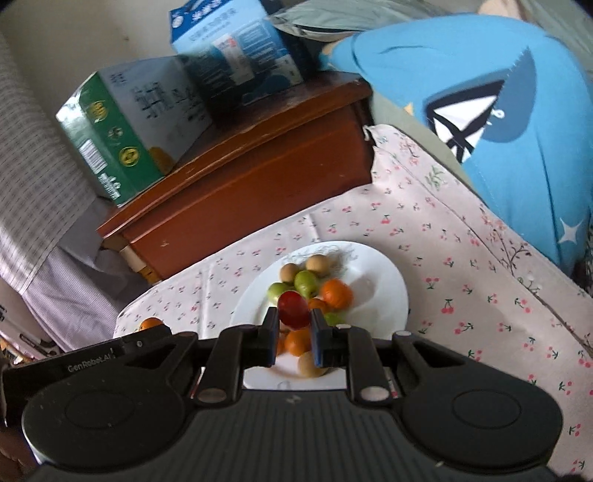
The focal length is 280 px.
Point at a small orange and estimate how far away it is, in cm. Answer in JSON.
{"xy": [336, 293], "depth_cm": 27.0}
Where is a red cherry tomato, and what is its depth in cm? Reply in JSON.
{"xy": [293, 310], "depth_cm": 13.8}
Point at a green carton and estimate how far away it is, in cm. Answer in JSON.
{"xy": [132, 119], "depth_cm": 31.1}
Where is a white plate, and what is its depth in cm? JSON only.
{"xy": [380, 308], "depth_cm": 26.2}
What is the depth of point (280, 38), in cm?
41.1
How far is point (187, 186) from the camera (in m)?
0.385
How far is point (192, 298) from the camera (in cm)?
42.0
